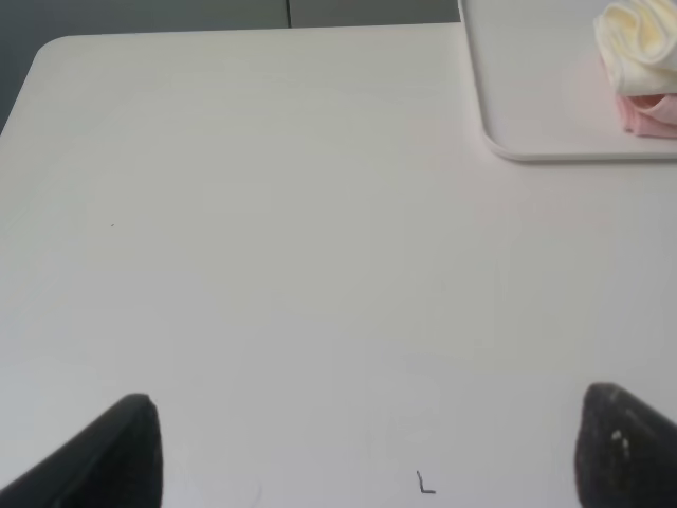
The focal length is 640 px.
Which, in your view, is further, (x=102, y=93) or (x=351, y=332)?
(x=102, y=93)

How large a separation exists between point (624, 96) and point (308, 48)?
11.17 inches

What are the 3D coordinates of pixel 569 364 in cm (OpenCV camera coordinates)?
(14.1, 6.6, 40.4)

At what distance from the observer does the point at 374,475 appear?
35.7 centimetres

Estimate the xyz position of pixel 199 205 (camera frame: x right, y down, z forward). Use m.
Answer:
(-0.108, -0.039, 0.479)

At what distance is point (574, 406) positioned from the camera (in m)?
0.39

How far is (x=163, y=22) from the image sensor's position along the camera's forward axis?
682 mm

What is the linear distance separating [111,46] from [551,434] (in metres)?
0.50

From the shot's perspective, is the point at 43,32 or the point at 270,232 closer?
the point at 270,232

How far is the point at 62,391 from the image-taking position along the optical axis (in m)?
0.38

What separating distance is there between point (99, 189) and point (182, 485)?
9.47 inches

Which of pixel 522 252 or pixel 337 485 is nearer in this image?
pixel 337 485

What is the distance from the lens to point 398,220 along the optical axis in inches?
18.73

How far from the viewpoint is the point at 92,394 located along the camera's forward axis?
38.3 cm

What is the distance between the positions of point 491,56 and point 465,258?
0.802 feet

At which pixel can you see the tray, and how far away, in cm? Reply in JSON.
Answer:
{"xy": [528, 96], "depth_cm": 56.7}

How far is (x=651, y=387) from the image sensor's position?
1.296 ft

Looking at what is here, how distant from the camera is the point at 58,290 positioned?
429 mm
